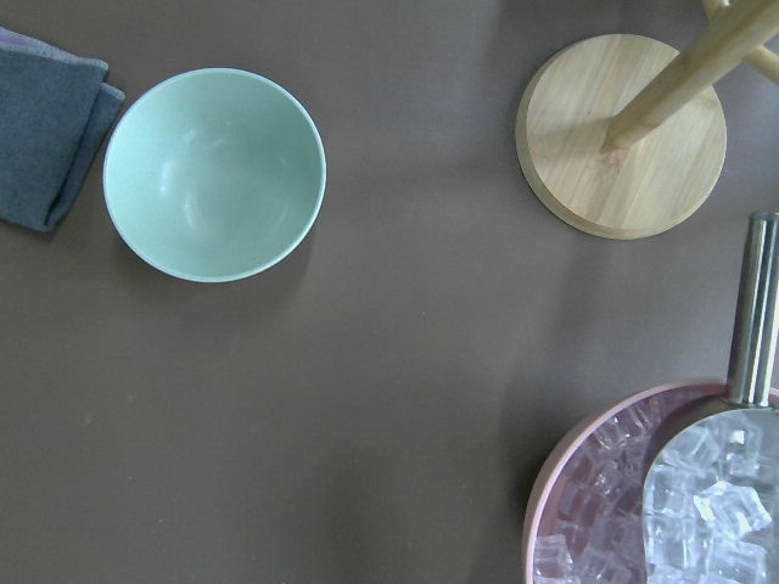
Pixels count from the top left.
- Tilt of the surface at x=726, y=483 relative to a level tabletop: 14°
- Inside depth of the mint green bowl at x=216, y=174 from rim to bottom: 5.1 cm
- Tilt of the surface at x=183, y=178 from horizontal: 28°
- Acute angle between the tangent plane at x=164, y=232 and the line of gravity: 30°
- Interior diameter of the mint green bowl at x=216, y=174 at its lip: 12.5 cm
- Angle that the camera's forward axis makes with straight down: 6°
